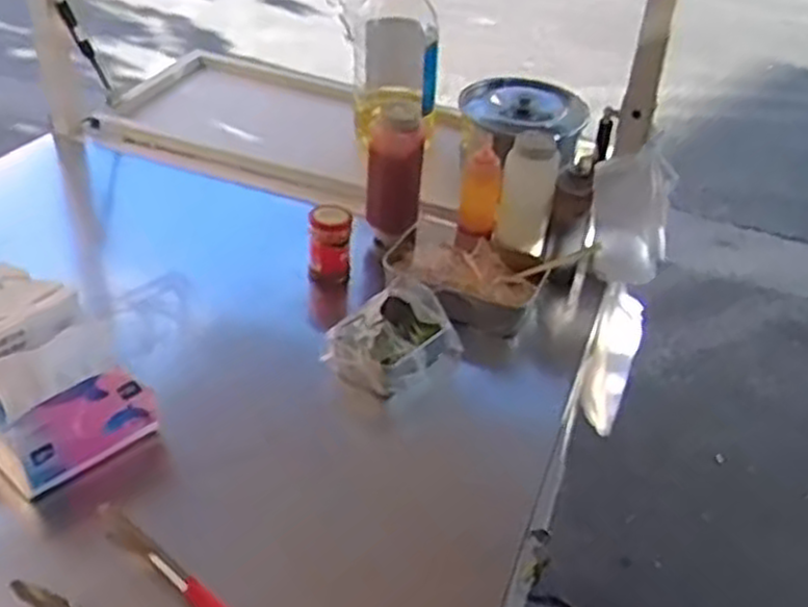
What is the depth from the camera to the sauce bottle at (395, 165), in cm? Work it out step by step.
Edges: (399, 101), (385, 245)
Physical span parallel to the image plane ~ 22.0 cm
Span in pixels = sqrt((399 - 385)**2 + (245 - 101)**2) = 145 px
Focal length ~ 820 px
Depth = focal length * physical span / span in pixels = 820 * 22.0 / 145 = 124.4 cm
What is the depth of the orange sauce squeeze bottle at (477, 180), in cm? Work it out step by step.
Edges: (487, 136), (476, 235)
Physical span parallel to the image plane ~ 15.0 cm
Span in pixels = sqrt((487 - 476)**2 + (235 - 136)**2) = 100 px
Depth = focal length * physical span / span in pixels = 820 * 15.0 / 100 = 123.0 cm
